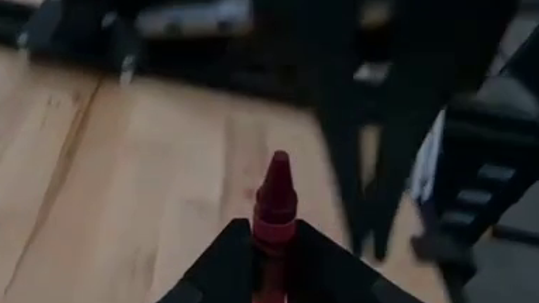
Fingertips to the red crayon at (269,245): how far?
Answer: 0.7 in
